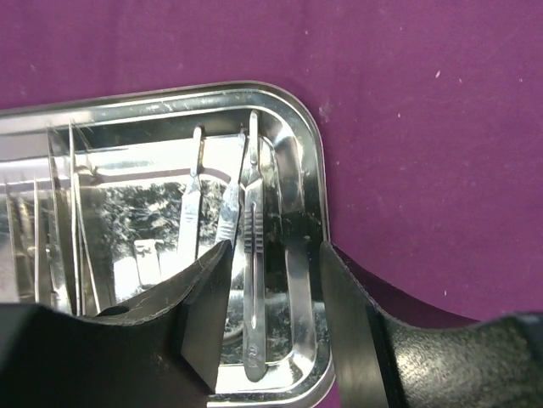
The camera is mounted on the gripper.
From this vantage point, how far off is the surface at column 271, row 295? 0.169 m
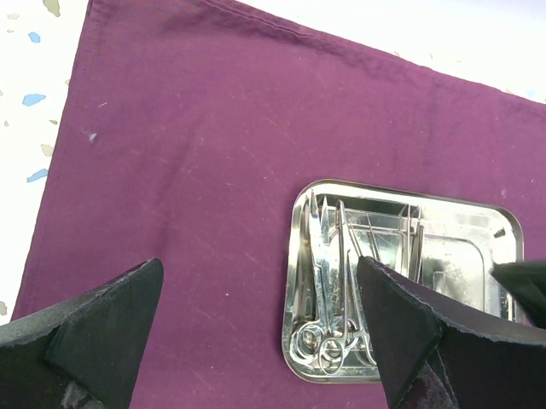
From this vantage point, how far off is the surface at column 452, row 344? 0.071 m
